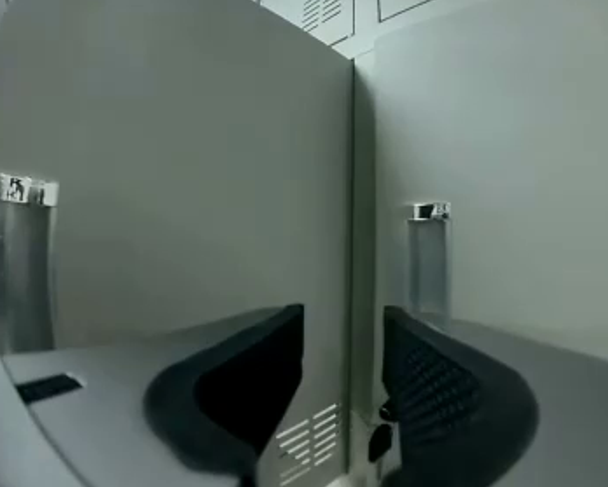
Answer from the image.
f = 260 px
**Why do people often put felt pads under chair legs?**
Felt pads keep the chair legs from scratching the floor and make them quieter to slide.

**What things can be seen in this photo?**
Grey panels, handles, vent slots, gripper fingers

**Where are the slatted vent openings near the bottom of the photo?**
They are low on the left grey panel, next to the gap between the two panels.

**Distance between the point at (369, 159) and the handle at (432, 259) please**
9 cm

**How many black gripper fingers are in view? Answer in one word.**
Two

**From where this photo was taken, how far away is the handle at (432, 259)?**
17 cm

